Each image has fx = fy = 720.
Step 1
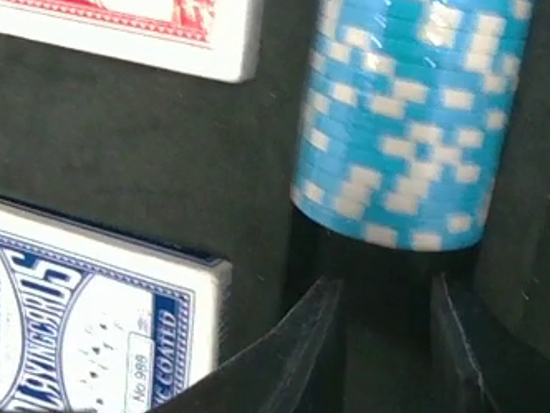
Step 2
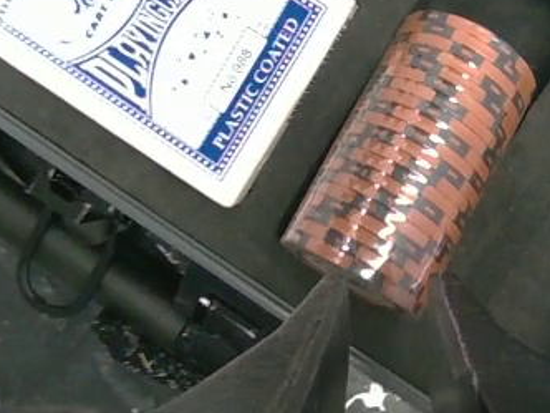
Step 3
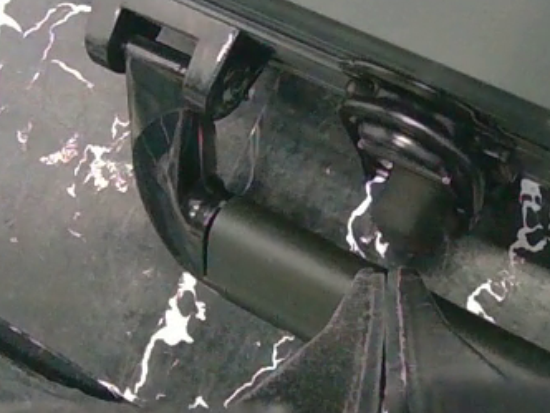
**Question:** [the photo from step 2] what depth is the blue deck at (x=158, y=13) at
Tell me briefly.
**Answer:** Approximately 19.9 cm.

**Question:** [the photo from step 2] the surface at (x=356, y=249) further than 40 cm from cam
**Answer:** No.

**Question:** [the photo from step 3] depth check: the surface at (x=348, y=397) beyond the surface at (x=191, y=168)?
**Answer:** No.

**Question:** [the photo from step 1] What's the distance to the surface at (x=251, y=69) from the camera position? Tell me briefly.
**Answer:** Roughly 14.8 cm.

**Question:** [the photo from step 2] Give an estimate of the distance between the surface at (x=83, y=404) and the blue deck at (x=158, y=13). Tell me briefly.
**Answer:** About 16.0 cm.

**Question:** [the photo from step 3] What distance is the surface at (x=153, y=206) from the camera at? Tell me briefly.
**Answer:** It's 18.1 cm away.

